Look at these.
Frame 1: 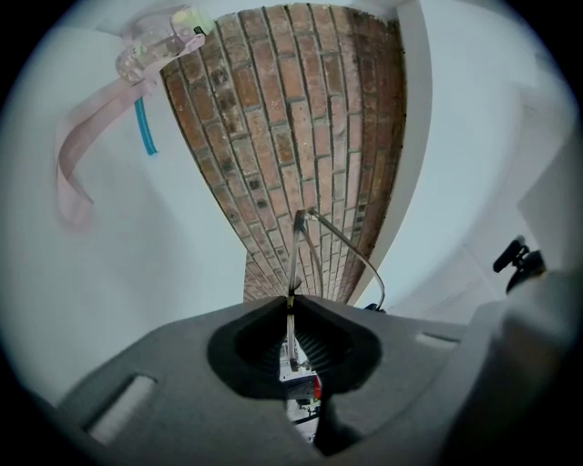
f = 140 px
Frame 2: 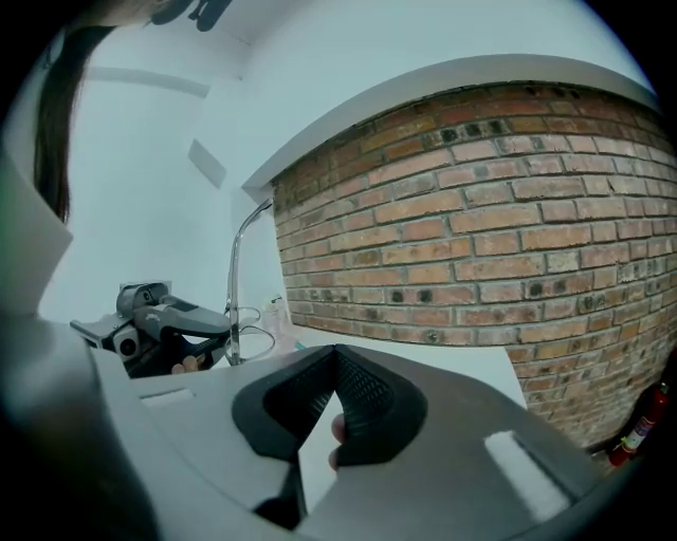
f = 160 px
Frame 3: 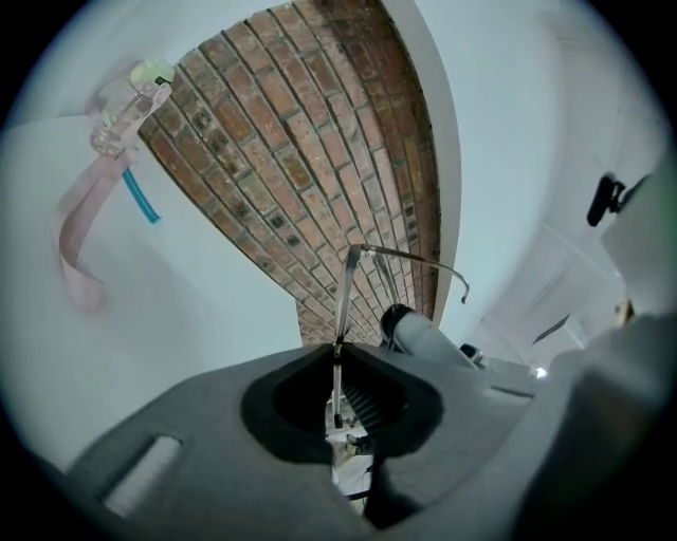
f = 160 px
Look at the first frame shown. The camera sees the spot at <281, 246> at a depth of 67.6 centimeters.
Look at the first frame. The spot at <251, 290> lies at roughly 96.3 centimeters from the camera.
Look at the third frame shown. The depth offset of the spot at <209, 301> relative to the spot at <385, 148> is -13.7 centimeters.
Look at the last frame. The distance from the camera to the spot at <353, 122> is 33.3 centimeters.
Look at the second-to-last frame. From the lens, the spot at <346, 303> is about 54.6 centimeters away.
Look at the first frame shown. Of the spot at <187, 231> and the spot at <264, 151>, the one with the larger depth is the spot at <264, 151>.
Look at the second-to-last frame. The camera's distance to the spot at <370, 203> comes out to 45.7 centimeters.
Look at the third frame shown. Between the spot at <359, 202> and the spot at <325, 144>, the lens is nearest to the spot at <325, 144>.
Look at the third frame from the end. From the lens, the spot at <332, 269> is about 97.4 centimeters away.
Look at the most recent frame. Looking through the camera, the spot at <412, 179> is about 49.1 centimeters away.
